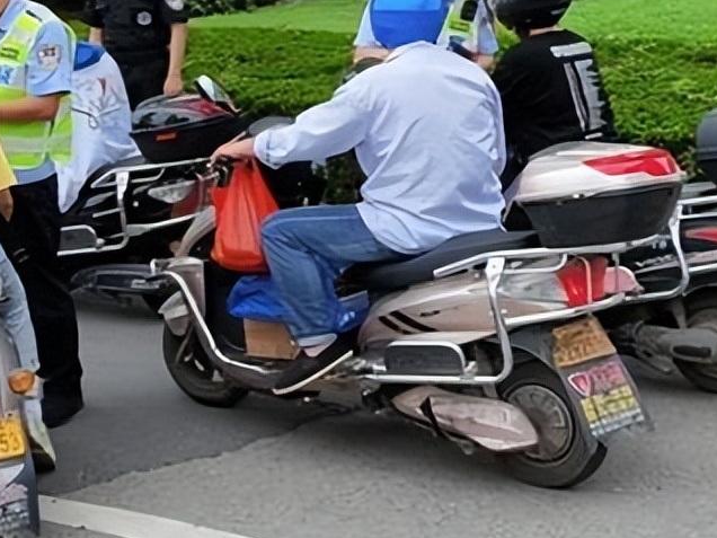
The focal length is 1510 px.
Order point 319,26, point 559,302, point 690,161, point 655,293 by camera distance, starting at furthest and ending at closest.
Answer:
1. point 319,26
2. point 690,161
3. point 655,293
4. point 559,302

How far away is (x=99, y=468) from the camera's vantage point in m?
5.14

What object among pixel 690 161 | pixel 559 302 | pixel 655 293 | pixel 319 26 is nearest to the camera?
pixel 559 302

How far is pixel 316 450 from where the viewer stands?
525 centimetres

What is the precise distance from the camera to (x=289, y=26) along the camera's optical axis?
56.4 ft

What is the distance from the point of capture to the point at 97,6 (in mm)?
8495

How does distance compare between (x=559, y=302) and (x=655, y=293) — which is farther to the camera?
(x=655, y=293)

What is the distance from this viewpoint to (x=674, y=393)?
228 inches

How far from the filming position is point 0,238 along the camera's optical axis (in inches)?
211

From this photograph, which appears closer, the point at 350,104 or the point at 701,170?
the point at 350,104

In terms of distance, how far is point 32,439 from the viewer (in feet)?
15.3

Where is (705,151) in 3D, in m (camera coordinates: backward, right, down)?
(-5.52, 1.28, -0.43)

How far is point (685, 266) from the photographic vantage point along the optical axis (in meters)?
5.43

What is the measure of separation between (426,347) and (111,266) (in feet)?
8.94

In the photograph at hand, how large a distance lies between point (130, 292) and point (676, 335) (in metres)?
2.61

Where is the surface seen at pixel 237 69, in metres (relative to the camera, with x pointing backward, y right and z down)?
(-10.51, -0.85, -1.39)

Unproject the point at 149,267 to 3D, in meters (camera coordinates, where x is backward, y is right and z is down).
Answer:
(-6.92, -0.95, -0.01)

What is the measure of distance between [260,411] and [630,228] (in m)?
1.76

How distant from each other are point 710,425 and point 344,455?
4.32 ft

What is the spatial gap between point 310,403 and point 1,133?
1505 millimetres

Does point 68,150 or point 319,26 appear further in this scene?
point 319,26

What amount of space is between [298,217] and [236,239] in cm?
37

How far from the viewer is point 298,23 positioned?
63.4 feet
